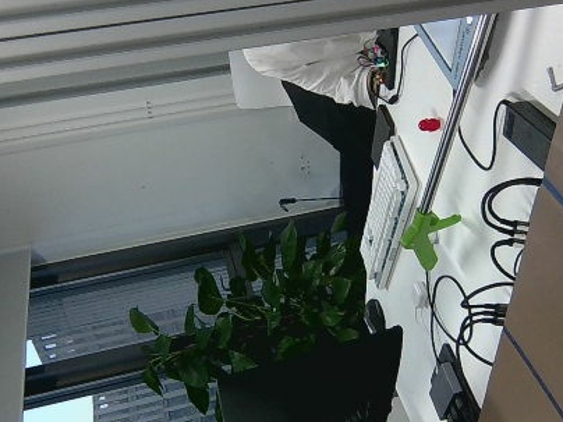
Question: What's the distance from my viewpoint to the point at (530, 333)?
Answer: Roughly 77.0 cm from the viewpoint.

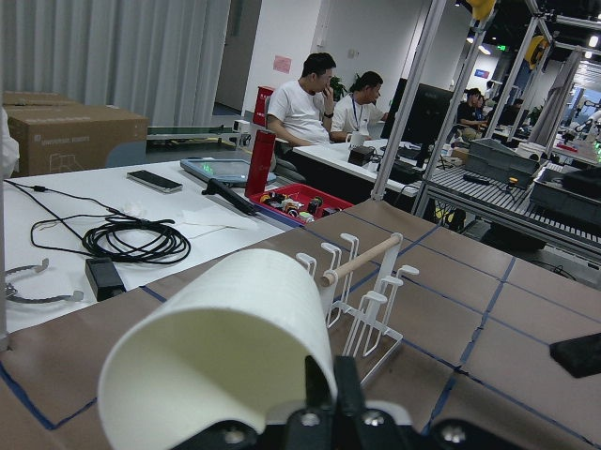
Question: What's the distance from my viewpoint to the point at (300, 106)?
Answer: Roughly 290.6 cm from the viewpoint.

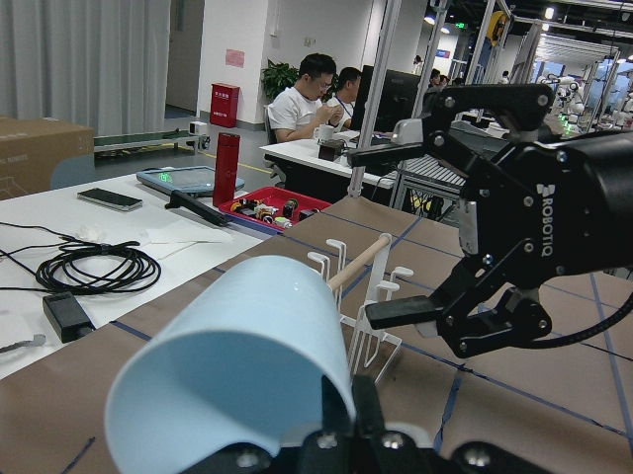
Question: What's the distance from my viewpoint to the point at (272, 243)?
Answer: Roughly 103.6 cm from the viewpoint.

